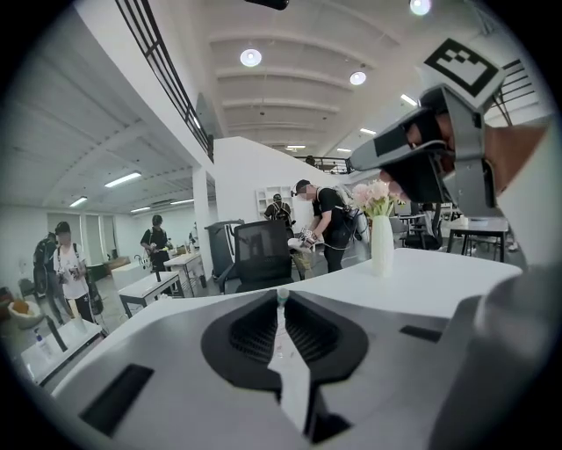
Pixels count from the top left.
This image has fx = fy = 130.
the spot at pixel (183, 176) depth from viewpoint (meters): 3.02
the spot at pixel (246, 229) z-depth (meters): 1.25
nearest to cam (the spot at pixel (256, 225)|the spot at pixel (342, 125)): spot at pixel (256, 225)
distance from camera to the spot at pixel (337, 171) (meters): 6.58
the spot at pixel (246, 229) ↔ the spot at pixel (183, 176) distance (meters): 3.21
